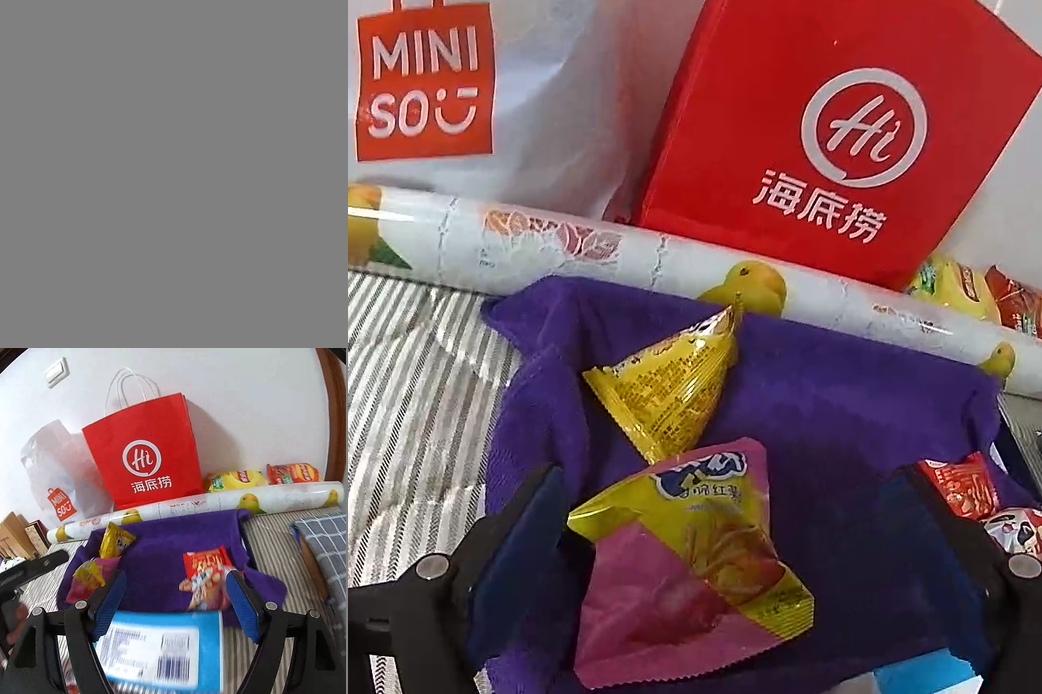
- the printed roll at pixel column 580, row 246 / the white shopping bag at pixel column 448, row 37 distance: 0.137 m.
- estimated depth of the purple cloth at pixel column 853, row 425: 0.292 m.
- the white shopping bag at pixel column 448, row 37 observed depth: 0.177 m.
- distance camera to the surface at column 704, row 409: 0.227 m.
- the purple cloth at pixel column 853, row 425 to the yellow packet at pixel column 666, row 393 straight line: 0.137 m.
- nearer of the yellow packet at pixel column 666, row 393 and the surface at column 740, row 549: The surface at column 740, row 549.
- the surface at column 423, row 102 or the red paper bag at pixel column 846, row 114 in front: The surface at column 423, row 102.
